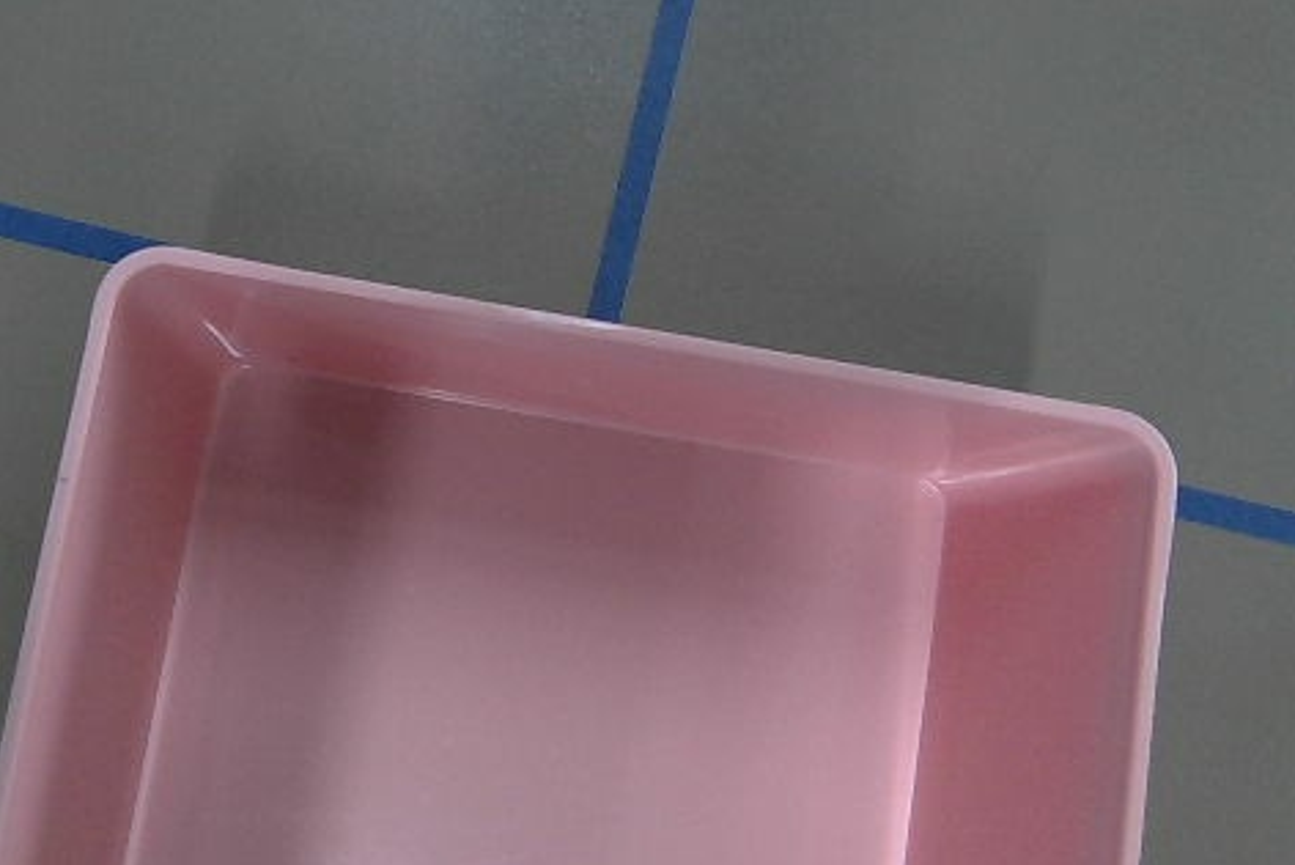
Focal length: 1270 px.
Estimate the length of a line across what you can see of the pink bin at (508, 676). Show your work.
Real size ≈ 24.3 cm
Edges: (26, 644), (1141, 772)
Size in the image = sqrt((1141 - 26)^2 + (772 - 644)^2) = 1122 px
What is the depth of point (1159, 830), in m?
0.375
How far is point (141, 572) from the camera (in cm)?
33.3
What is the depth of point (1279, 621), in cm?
38.4
